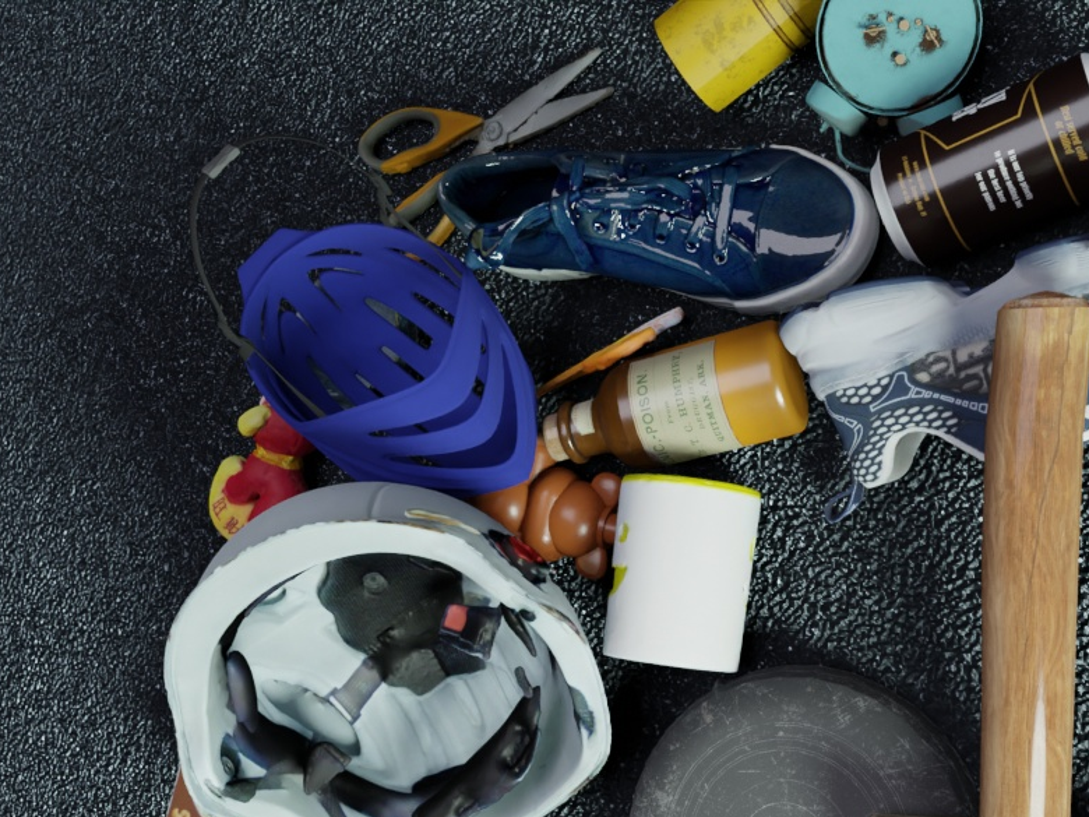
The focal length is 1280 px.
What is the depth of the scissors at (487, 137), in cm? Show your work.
Opposite edges: (393, 174), (593, 49)
Actual span across the view ≈ 17.1 cm
Span in pixels = √((593 - 393)² + (174 - 49)²) = 236 px
Distance from the camera = focal length × actual span / span in pixels = 1280 × 17.1 / 236 = 92.7 cm
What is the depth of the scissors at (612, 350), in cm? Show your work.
Opposite edges: (538, 397), (684, 312)
Actual span across the view ≈ 10.9 cm
Span in pixels = √((684 - 538)² + (397 - 312)²) = 169 px
Distance from the camera = focal length × actual span / span in pixels = 1280 × 10.9 / 169 = 82.6 cm
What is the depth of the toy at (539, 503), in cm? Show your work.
Opposite edges: (472, 500), (610, 563)
Actual span across the view ≈ 9.8 cm
Span in pixels = √((610 - 472)² + (563 - 500)²) = 152 px
Distance from the camera = focal length × actual span / span in pixels = 1280 × 9.8 / 152 = 82.5 cm
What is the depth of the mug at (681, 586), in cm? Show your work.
Opposite edges: (693, 478), (670, 667)
Actual span across the view ≈ 11.2 cm
Span in pixels = √((693 - 670)² + (667 - 478)²) = 190 px
Distance from the camera = focal length × actual span / span in pixels = 1280 × 11.2 / 190 = 75.5 cm
